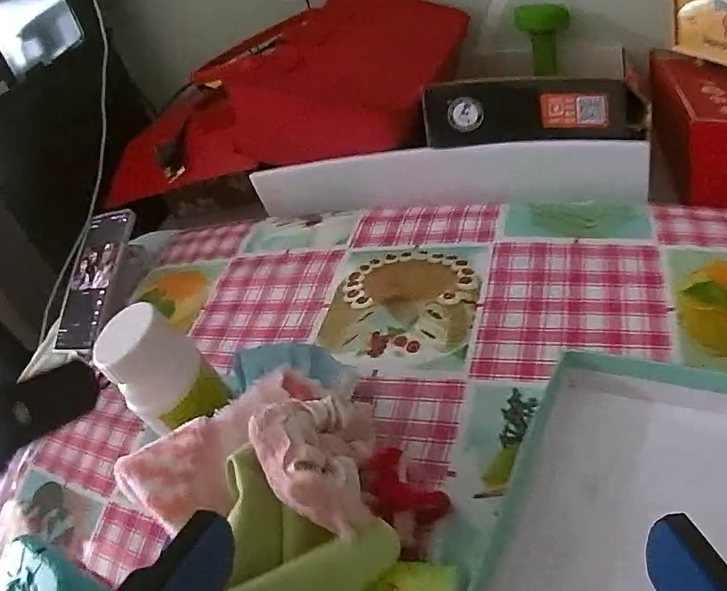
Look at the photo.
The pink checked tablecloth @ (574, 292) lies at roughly 12.2 inches from the camera.
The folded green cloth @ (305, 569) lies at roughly 7.1 inches from the camera.
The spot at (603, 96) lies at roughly 14.6 inches from the camera.
